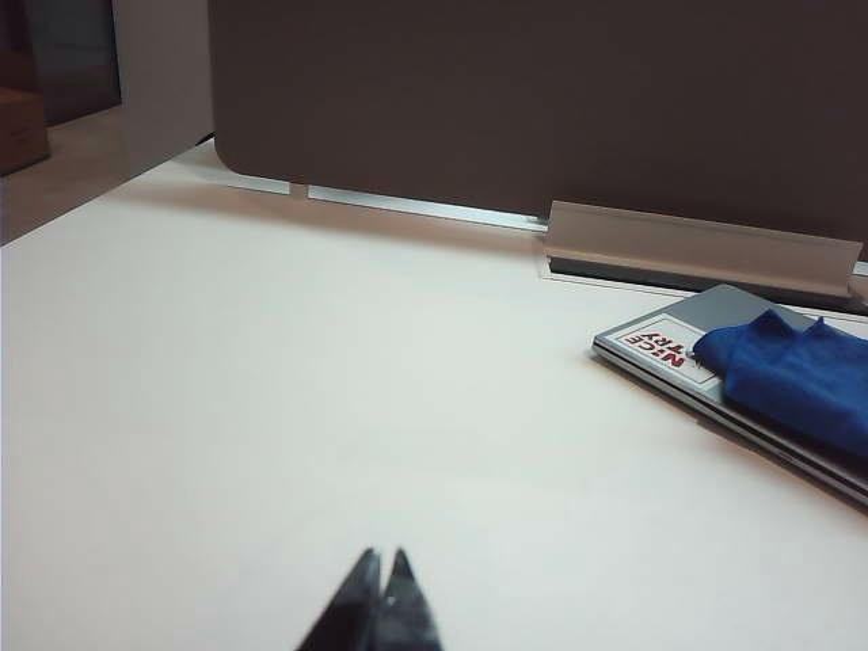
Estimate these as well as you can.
In the photo, the white-and-red sticker near column 665, row 347 is found to the right of the gripper.
The lateral correction needed for the blue rag near column 800, row 381 is to the right.
Looking down the gripper's axis, the fingertips are behind the white-and-red sticker near column 665, row 347 by 36.6 cm.
